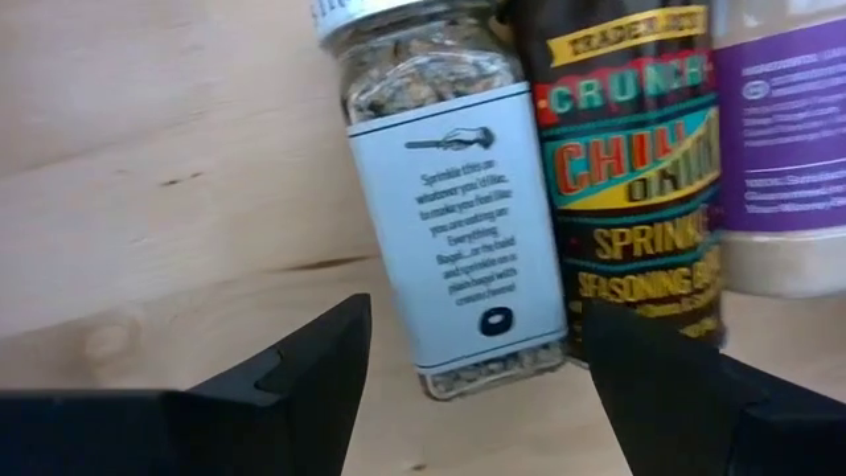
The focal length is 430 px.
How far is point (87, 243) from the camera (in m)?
0.13
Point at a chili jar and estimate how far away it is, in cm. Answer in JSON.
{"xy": [621, 198], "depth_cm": 9.7}
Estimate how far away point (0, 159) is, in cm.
12.1
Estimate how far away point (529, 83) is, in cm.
9.8
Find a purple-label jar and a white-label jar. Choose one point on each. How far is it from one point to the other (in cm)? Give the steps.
Purple-label jar: pixel (780, 146), depth ≈ 10.1 cm
White-label jar: pixel (450, 210), depth ≈ 9.4 cm
Gap across the image ≈ 8.1 cm
Depth gap = 10.1 − 9.4 = 0.7 cm
Straight-line distance = √(gap across the image² + depth gap²) = √(8.1² + 0.7²) = 8.1 cm
